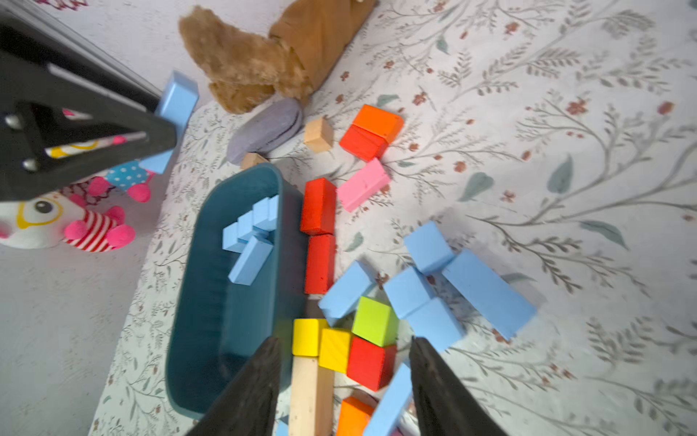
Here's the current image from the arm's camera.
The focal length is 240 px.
The real width of the green cube seen at (376, 323) is roughly 0.038 meters.
To grasp the blue cube seen at (407, 288), the gripper must open about 0.035 meters.
The breadth of the blue block seen at (499, 303) is about 0.028 meters.
When the blue cube seen at (407, 288) and the teal tray seen at (228, 315) are compared by distance to the camera, the closer is the blue cube.
The blue cube seen at (407, 288) and the green cube seen at (376, 323) are 0.039 meters apart.
